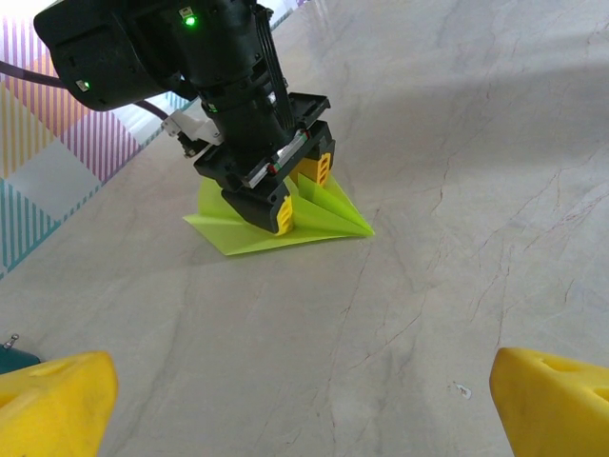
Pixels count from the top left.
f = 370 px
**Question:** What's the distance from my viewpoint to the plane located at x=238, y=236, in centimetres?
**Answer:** roughly 36.2 centimetres

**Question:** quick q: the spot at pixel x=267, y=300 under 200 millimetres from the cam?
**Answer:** no

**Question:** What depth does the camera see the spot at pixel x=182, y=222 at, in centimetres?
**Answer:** roughly 42.1 centimetres

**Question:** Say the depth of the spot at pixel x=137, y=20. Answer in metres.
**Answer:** roughly 0.208 metres

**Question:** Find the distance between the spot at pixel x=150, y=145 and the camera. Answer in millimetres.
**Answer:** roughly 587 millimetres

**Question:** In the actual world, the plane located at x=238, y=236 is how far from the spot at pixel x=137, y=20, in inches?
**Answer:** roughly 7.9 inches

